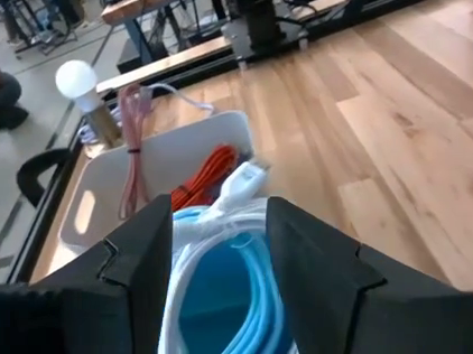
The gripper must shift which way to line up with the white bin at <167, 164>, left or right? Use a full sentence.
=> With the gripper as reference, the white bin at <167, 164> sits to the left.
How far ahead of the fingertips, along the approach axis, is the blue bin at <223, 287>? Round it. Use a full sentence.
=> The blue bin at <223, 287> lies ahead of the gripper tips, along the gripper axis, by 13 centimeters.
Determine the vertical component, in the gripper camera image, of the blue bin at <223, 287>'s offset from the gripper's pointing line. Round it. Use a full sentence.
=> The gripper's vertical error to the blue bin at <223, 287>, expressed in its own frame, is 13 centimeters down.
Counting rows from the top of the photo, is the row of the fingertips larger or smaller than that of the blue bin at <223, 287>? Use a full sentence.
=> The row number is smaller for the fingertips.
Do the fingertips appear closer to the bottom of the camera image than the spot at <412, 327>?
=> No.
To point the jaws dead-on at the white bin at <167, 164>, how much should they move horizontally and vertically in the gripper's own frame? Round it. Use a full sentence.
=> To center the white bin at <167, 164> on the tool axis, the gripper moves 4 centimeters left and 10 centimeters down.
